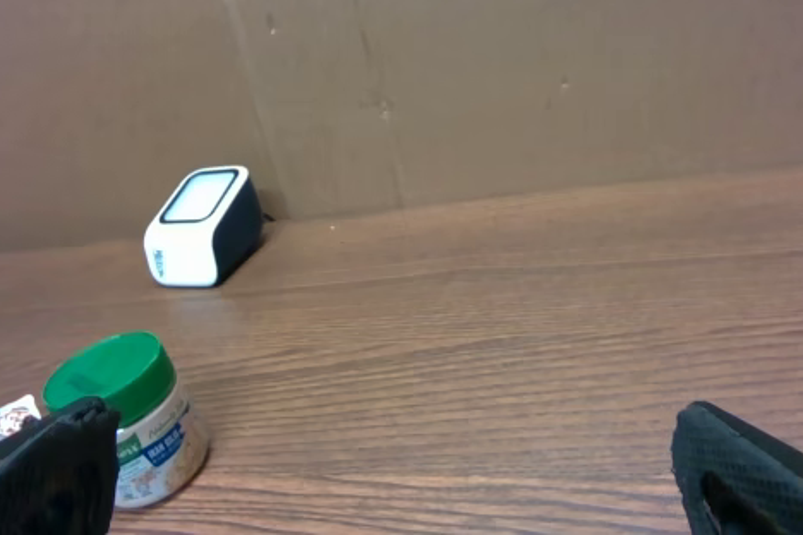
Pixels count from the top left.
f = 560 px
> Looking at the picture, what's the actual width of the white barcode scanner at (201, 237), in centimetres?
11.6cm
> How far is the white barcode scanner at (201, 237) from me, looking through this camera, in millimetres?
552mm
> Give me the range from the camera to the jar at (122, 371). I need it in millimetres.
313mm
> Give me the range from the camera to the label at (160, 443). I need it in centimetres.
31.8cm
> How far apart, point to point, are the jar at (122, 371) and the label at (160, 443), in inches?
1.8in
